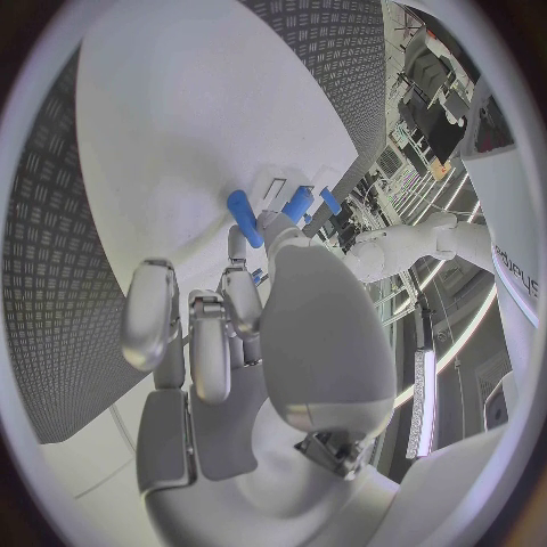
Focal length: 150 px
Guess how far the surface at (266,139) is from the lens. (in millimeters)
96mm
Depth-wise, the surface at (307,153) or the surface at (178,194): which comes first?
The surface at (178,194)
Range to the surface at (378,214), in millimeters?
675mm
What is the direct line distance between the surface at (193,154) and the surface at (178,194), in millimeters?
23mm
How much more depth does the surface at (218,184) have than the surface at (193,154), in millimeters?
28mm
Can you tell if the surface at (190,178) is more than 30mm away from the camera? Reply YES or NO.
YES
